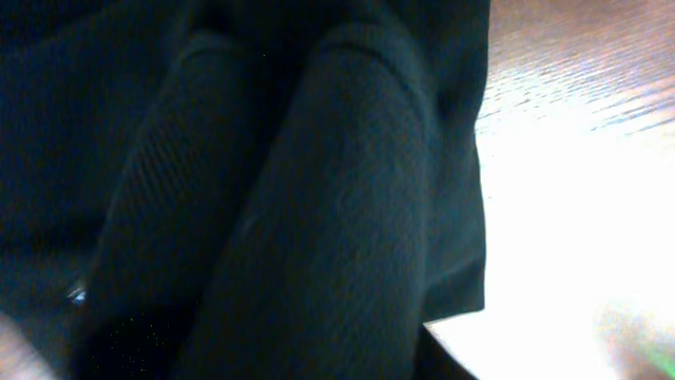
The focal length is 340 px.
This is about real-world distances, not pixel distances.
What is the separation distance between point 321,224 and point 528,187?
17.6 centimetres

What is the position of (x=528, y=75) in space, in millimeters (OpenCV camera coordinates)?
(98, -59, 175)

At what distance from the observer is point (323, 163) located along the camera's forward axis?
0.072 meters

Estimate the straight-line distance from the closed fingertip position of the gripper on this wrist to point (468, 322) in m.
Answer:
0.166

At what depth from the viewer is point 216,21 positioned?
0.132 meters

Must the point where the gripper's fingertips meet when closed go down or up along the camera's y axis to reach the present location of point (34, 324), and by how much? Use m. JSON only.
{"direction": "down", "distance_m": 0.033}

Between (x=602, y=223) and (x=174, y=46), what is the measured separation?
261mm

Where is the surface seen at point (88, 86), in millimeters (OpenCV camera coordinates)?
(-104, -43, 140)

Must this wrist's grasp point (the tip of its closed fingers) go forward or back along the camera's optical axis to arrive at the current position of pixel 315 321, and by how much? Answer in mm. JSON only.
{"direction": "back", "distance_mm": 38}

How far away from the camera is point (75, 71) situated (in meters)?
0.137

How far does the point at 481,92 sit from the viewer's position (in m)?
0.172

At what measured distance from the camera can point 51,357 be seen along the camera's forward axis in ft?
0.573

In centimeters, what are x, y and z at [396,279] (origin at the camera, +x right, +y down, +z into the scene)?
(1.1, 1.8, 6.8)

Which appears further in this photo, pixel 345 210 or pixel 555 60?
pixel 555 60

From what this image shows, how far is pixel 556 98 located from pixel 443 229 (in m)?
0.093

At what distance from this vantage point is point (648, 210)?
8.78 inches

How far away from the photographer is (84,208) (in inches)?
6.15

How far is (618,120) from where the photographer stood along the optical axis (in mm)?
195

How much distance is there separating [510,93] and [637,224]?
0.459 feet

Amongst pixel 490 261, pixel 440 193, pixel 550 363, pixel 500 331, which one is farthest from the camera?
pixel 550 363

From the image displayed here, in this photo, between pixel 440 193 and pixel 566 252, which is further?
pixel 566 252

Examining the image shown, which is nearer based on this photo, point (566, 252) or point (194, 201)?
point (194, 201)

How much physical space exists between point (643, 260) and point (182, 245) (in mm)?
300

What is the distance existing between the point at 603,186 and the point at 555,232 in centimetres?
4.0

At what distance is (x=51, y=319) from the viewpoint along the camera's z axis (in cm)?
16.9

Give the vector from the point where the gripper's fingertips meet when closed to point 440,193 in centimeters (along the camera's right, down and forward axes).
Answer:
(5.4, -3.2, 8.5)

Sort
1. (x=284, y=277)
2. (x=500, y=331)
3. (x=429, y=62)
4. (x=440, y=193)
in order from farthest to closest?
(x=500, y=331)
(x=440, y=193)
(x=429, y=62)
(x=284, y=277)
